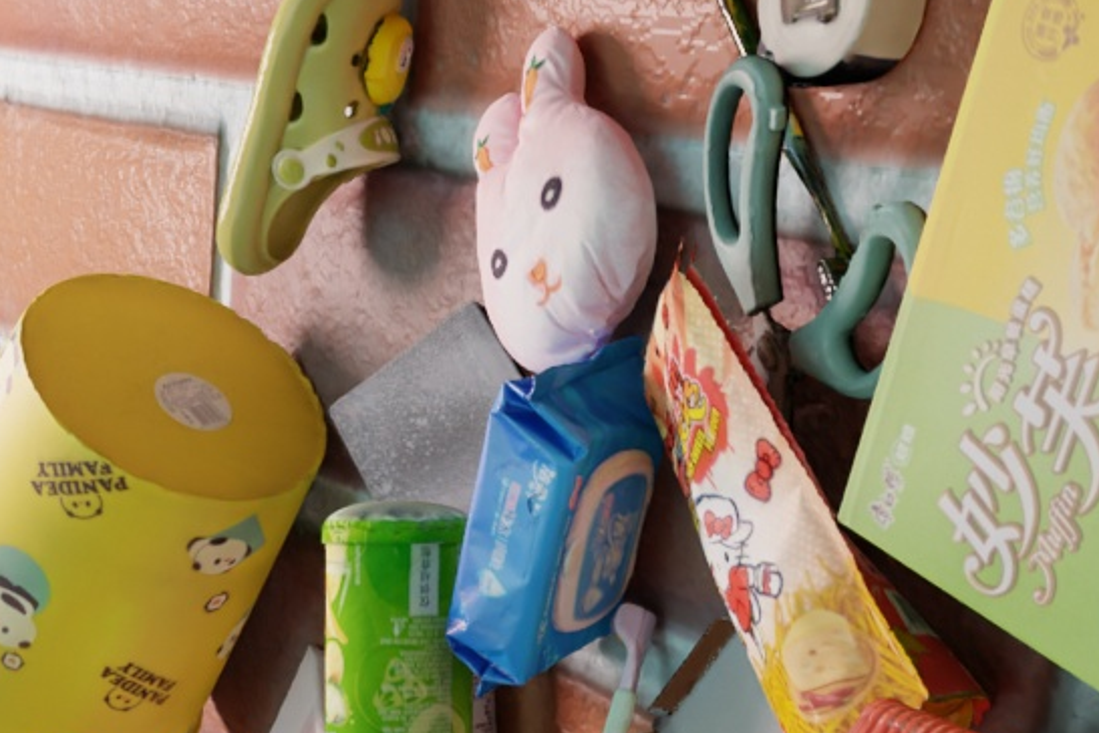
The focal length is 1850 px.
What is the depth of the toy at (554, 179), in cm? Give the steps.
Opposite edges: (558, 25), (567, 363)
True size ~ 15.6 cm
Apparent size = sqrt((567 - 558)**2 + (363 - 25)**2) = 338 px
Distance = focal length * true size / apparent size = 1850 * 15.6 / 338 = 85.4 cm
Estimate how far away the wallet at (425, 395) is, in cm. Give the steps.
Opposite edges: (362, 484), (517, 366)
True size ~ 9.6 cm
Apparent size = sqrt((517 - 362)**2 + (484 - 366)**2) = 195 px
Distance = focal length * true size / apparent size = 1850 * 9.6 / 195 = 91.1 cm
